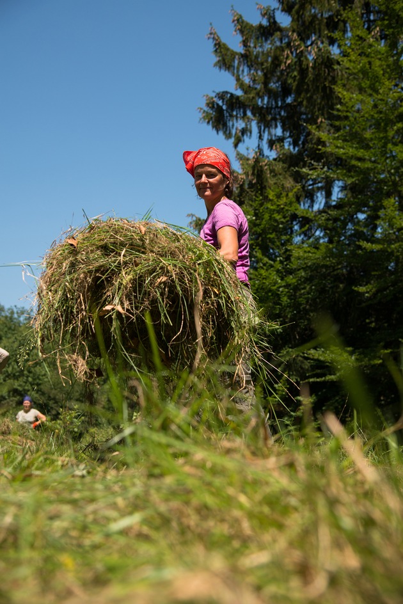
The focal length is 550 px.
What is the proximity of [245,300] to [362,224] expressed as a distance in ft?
45.4

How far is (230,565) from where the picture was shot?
100cm

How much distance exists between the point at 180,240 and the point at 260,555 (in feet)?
7.03

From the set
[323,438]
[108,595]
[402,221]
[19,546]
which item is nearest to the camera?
[108,595]

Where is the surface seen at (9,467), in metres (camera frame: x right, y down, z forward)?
(-0.71, 0.61, 2.05)

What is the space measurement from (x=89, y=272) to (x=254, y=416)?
3.75 ft

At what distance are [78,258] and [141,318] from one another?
45 centimetres

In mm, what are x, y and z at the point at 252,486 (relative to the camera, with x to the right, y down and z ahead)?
(118, 421, 1264)

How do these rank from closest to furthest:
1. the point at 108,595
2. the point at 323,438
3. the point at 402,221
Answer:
the point at 108,595 < the point at 323,438 < the point at 402,221

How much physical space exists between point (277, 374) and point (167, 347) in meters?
14.6

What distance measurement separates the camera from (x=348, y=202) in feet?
53.1

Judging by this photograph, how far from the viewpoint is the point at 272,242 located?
1945 cm

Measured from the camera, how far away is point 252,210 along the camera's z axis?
19.1 metres

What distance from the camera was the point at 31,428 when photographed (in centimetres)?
366

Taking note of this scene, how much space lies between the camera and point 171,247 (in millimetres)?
2930

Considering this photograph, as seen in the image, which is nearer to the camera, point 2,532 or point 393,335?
point 2,532

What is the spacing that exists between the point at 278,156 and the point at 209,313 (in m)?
17.8

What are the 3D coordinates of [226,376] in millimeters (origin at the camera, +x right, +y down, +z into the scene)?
(135, 407, 3023)

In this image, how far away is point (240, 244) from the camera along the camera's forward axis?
3.77 m

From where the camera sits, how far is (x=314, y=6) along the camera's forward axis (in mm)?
18938

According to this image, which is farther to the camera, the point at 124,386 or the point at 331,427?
the point at 124,386

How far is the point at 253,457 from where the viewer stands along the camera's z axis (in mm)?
1472

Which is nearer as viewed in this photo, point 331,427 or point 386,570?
point 386,570
